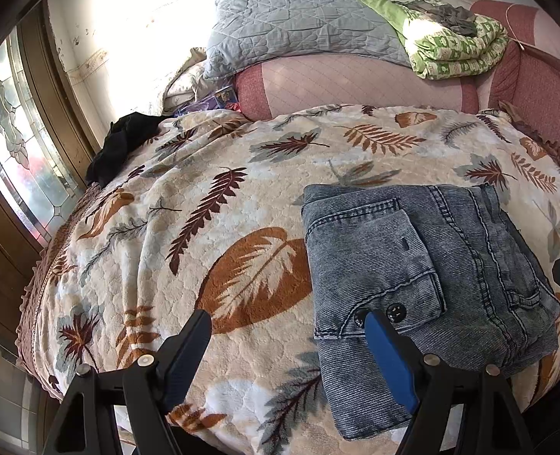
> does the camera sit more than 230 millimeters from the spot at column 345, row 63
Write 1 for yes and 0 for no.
1
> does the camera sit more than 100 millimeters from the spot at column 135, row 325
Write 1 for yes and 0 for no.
1
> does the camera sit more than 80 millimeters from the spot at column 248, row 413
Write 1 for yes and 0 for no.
1
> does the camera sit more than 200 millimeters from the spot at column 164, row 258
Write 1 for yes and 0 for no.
1
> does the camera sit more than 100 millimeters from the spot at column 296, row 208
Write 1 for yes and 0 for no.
1
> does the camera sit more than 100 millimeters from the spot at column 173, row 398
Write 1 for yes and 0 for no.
0
